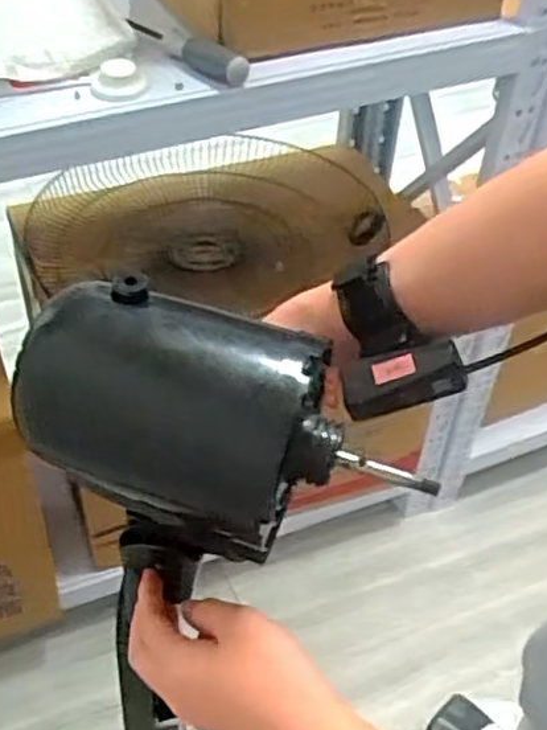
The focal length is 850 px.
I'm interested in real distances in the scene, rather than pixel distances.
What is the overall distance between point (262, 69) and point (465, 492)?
3.278ft

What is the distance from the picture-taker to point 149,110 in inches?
35.01

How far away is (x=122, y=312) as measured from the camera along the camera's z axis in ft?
1.39

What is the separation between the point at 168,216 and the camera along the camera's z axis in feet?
4.58

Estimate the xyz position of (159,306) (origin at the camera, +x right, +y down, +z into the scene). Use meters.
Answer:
(-0.059, -0.030, 0.431)

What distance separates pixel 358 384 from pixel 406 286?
0.06 m

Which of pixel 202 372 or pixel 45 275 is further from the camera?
pixel 45 275

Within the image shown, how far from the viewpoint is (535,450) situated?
1.69m

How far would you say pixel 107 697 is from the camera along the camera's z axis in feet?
4.41

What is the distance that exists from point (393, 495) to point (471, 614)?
0.25 meters

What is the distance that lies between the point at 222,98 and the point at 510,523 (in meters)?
1.07

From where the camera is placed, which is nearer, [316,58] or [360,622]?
[316,58]

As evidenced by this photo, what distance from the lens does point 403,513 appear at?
1631 mm

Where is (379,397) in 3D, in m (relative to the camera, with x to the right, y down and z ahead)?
(0.061, 0.019, 0.496)

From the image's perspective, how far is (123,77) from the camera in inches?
34.39

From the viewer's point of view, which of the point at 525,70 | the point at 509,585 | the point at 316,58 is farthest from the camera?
the point at 509,585

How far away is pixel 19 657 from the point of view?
4.667ft

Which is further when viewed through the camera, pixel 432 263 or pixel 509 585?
pixel 509 585

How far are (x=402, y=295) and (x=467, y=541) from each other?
3.936ft

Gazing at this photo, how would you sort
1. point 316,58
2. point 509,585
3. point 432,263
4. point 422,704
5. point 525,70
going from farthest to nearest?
point 509,585
point 422,704
point 525,70
point 316,58
point 432,263

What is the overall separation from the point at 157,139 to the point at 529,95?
45.3 centimetres

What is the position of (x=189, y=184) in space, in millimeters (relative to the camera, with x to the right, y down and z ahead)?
(-139, -294, 1397)

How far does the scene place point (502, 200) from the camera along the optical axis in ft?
1.51
